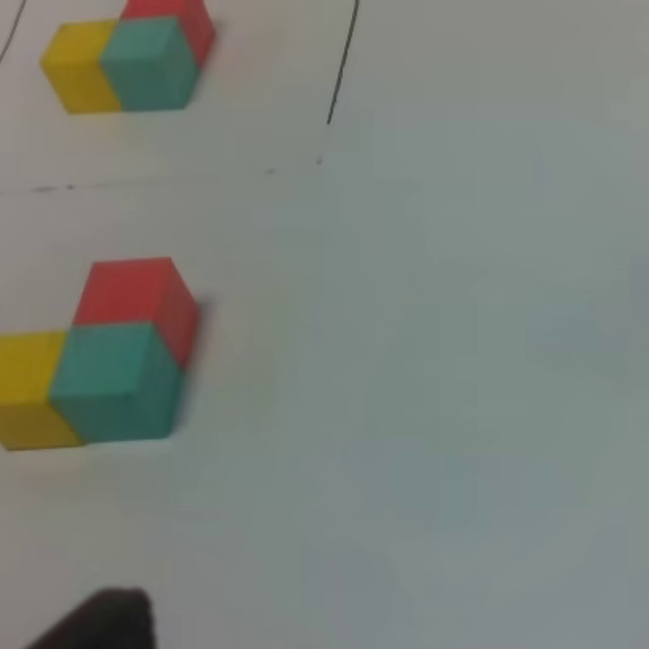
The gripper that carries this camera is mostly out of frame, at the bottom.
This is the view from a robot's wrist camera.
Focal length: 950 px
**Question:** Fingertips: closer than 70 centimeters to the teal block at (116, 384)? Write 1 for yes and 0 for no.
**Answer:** 1

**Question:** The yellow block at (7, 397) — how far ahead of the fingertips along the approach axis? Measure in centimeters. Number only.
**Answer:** 28.2

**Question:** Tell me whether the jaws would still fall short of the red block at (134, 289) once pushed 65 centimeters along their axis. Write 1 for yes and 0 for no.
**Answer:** 0

